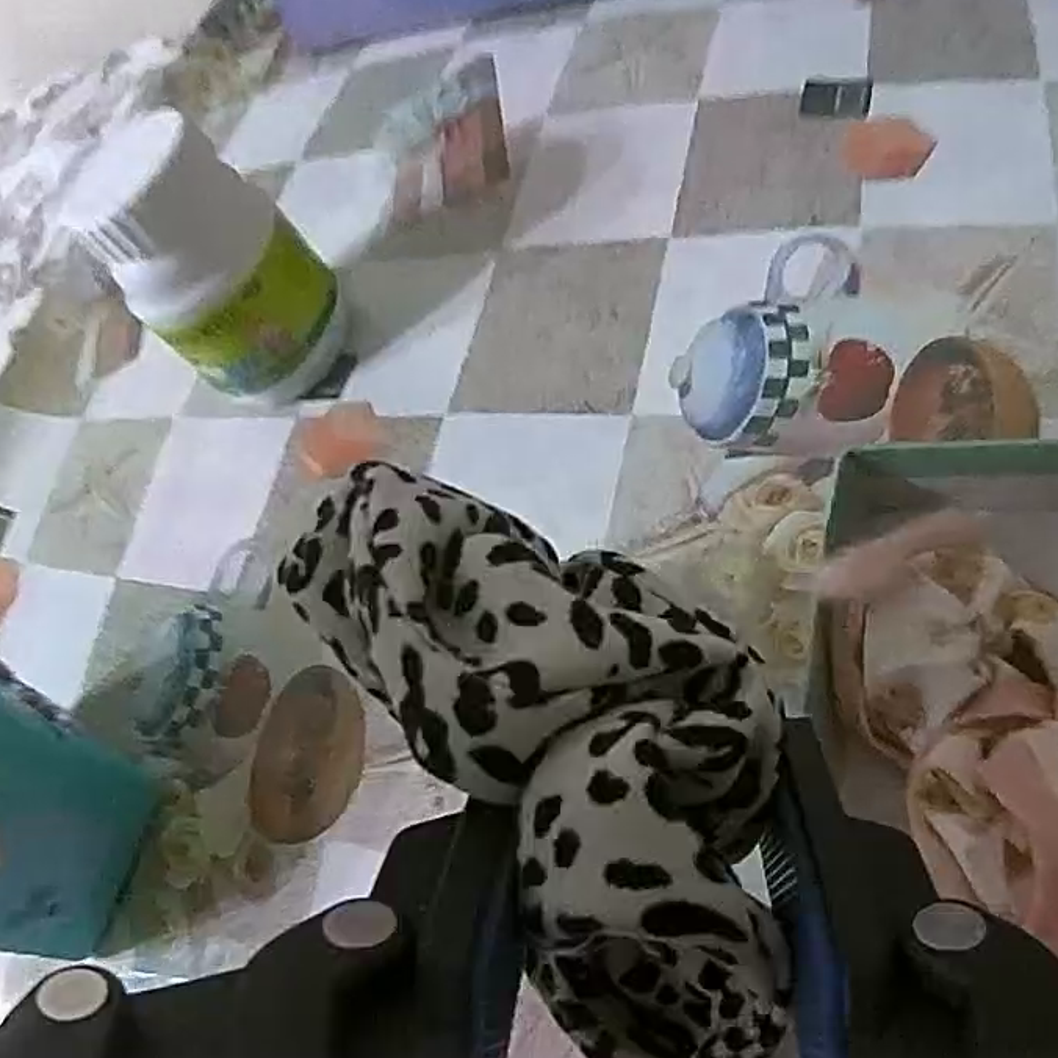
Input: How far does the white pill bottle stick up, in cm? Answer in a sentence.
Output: It's 10.1 cm tall.
